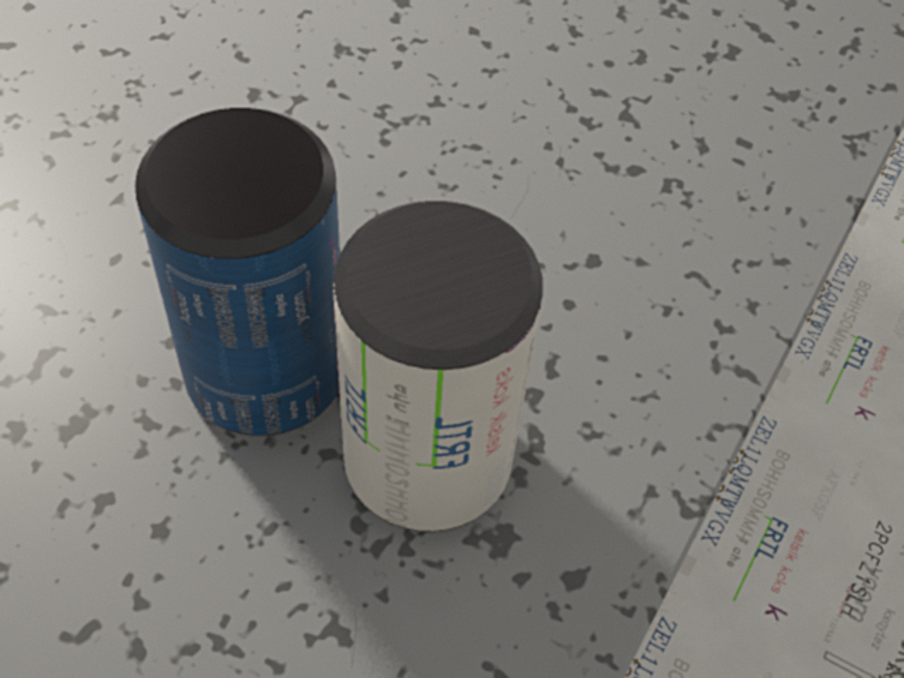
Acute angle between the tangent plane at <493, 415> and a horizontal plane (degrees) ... 90 deg
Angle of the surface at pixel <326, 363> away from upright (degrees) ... 0 deg
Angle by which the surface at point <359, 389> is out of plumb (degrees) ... 0 deg
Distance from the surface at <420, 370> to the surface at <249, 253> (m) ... 0.068 m
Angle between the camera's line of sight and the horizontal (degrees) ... 56 deg
